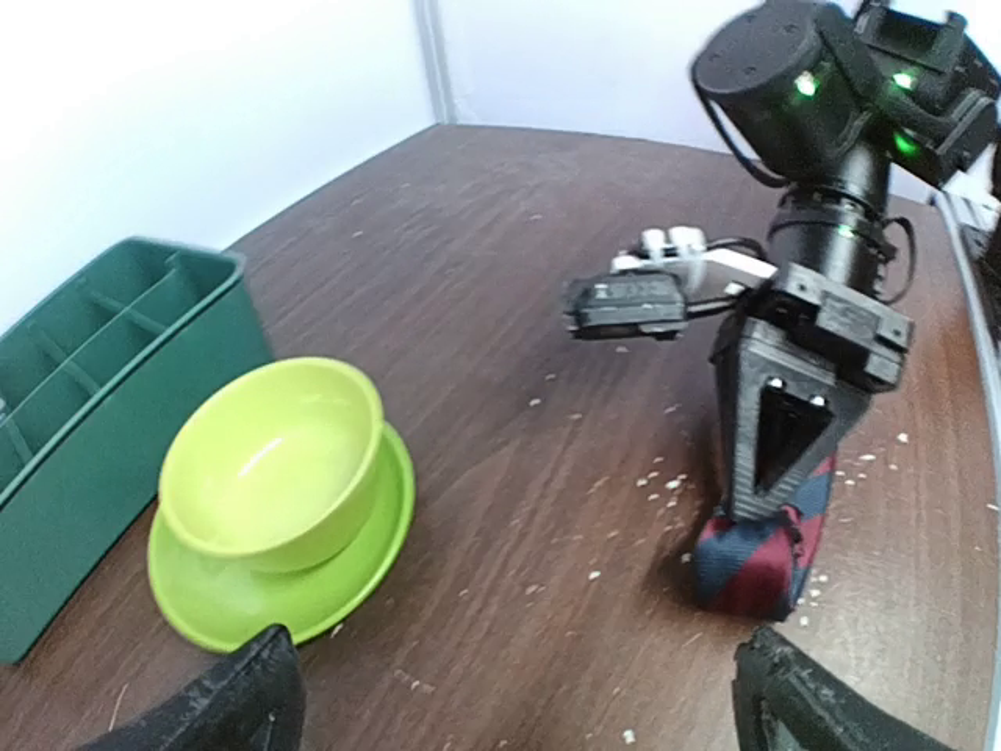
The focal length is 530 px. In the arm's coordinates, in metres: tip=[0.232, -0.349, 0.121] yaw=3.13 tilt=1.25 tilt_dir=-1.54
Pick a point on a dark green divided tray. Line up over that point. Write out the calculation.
Dark green divided tray: pixel (74, 449)
Spot straight below the gripper: (550, 747)
Gap right in the image ≈ -0.237 m
Gap up in the image ≈ 0.097 m
Image right, in the arm's axes = (cos(yaw), sin(yaw)) = (cos(3.13), sin(3.13)) = (-1.000, 0.012)
Image up, in the arm's axes = (-sin(yaw), cos(yaw)) = (-0.012, -1.000)
Move = gap right × image right + gap up × image up = -0.237 × (-1.000, 0.012) + 0.097 × (-0.012, -1.000) = (0.236, -0.100) m
New position = tip + move = (0.232, -0.349) + (0.236, -0.100) = (0.468, -0.449) m
Distance to move = √(0.236² + (-0.100)²) = 0.256 m
Already lined up (within 0.02 m)? 0.256 ≥ 0.02, so no
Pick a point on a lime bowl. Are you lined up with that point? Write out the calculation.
Lime bowl: pixel (269, 473)
Spot straight below the gripper: (550, 747)
Gap right in the image ≈ -0.143 m
Gap up in the image ≈ 0.126 m
Image right, in the arm's axes = (cos(yaw), sin(yaw)) = (cos(3.13), sin(3.13)) = (-1.000, 0.012)
Image up, in the arm's axes = (-sin(yaw), cos(yaw)) = (-0.012, -1.000)
Move = gap right × image right + gap up × image up = -0.143 × (-1.000, 0.012) + 0.126 × (-0.012, -1.000) = (0.141, -0.128) m
New position = tip + move = (0.232, -0.349) + (0.141, -0.128) = (0.373, -0.477) m
Distance to move = √(0.141² + (-0.128)²) = 0.190 m
Lined up (within 0.02 m)? 0.190 ≥ 0.02, so no
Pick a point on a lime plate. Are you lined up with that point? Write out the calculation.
Lime plate: pixel (216, 603)
Spot straight below the gripper: (550, 747)
Gap right in the image ≈ -0.158 m
Gap up in the image ≈ 0.053 m
Image right, in the arm's axes = (cos(yaw), sin(yaw)) = (cos(3.13), sin(3.13)) = (-1.000, 0.012)
Image up, in the arm's axes = (-sin(yaw), cos(yaw)) = (-0.012, -1.000)
Move = gap right × image right + gap up × image up = -0.158 × (-1.000, 0.012) + 0.053 × (-0.012, -1.000) = (0.157, -0.055) m
New position = tip + move = (0.232, -0.349) + (0.157, -0.055) = (0.389, -0.404) m
Distance to move = √(0.157² + (-0.055)²) = 0.166 m
Lined up (within 0.02 m)? 0.166 ≥ 0.02, so no
